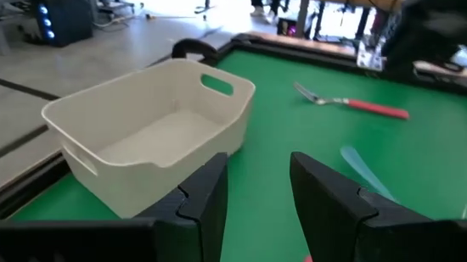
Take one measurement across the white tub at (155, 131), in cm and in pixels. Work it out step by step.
Actual size ≈ 21.6 cm
Edges: (71, 170), (243, 78)
Apparent size = √((243 - 71)² + (170 - 78)²) = 195 px
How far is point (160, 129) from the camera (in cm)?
37.7
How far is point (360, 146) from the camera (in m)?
0.38
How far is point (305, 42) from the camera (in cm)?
72.1
